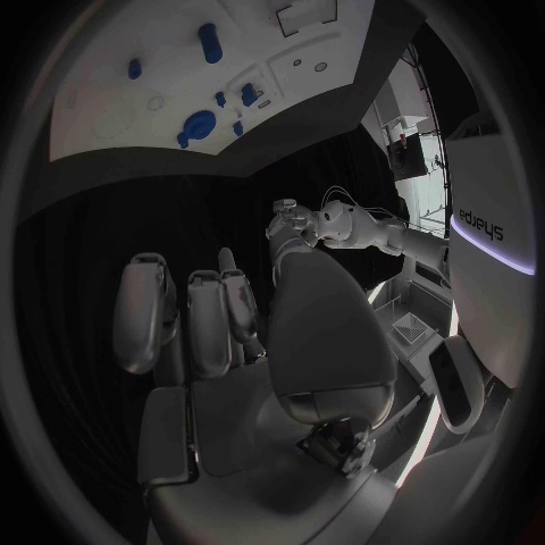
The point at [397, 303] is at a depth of 100.0in.
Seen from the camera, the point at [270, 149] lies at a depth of 20.6in.
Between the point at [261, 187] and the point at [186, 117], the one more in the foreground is the point at [186, 117].
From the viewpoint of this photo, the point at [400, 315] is 92.4in away.
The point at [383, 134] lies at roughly 43.0in from the camera.
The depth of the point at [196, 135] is 8.7in.
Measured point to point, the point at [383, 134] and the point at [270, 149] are 60.9in apart.
